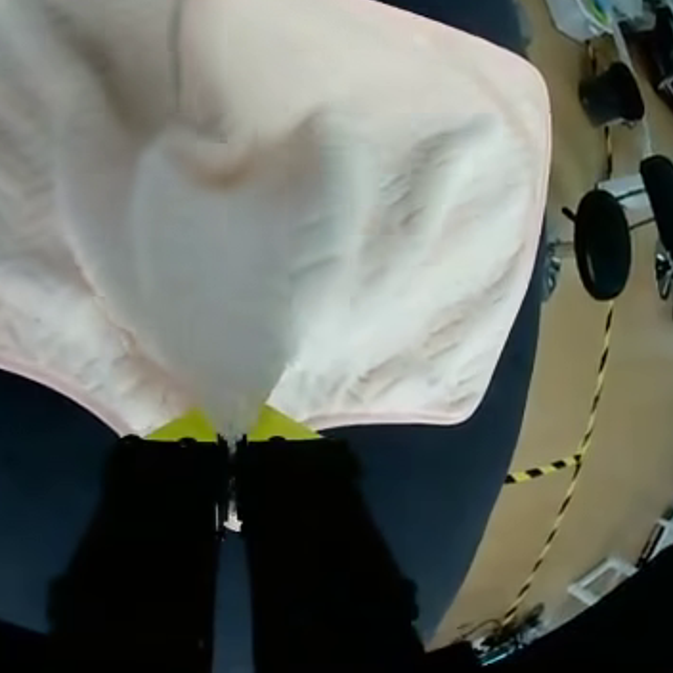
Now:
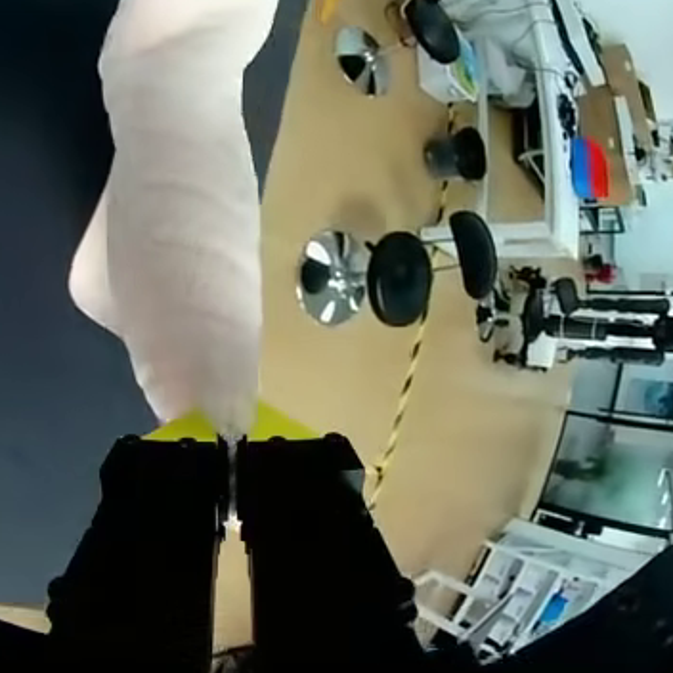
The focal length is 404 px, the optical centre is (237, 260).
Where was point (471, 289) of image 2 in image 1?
[667, 243]
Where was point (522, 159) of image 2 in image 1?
[662, 88]
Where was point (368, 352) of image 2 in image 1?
[565, 331]
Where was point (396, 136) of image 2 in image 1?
[553, 87]
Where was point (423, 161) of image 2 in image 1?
[582, 109]
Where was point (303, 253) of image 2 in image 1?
hidden
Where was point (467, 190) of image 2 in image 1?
[626, 132]
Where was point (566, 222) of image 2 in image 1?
out of view
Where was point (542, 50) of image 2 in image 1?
out of view
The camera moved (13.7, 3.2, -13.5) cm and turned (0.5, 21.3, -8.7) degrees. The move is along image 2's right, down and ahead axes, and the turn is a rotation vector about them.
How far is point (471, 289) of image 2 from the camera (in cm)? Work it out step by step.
In image 1: (667, 243)
Lens distortion: too large to triangulate
Depth ≈ 114.5 cm
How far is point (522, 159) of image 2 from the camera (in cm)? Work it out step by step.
In image 1: (662, 88)
Lens distortion: too large to triangulate
Depth ≈ 223.1 cm
